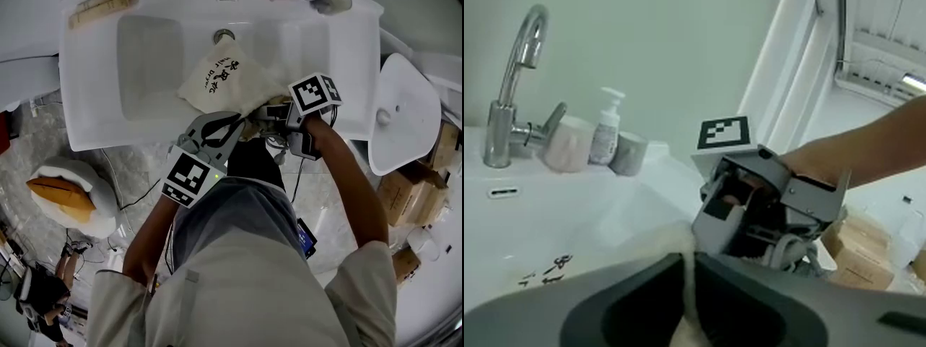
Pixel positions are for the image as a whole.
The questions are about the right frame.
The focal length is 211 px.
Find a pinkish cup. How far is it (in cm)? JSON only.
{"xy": [568, 145], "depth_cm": 35.5}
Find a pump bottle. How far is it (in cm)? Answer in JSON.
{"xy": [606, 131], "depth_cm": 43.1}
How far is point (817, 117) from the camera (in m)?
3.058
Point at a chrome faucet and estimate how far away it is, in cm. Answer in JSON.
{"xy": [513, 83], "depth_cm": 26.8}
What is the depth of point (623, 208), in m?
0.491
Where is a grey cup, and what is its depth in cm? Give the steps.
Pixel: (630, 153)
Edges: (622, 174), (636, 135)
Size in the image = √((636 − 622)² + (174 − 135)²) = 41 px
Real size ≈ 10.1 cm
Depth = focal length × real size / size in the image = 211 × 10.1 / 41 = 52.0 cm
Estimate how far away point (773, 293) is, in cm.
6.5
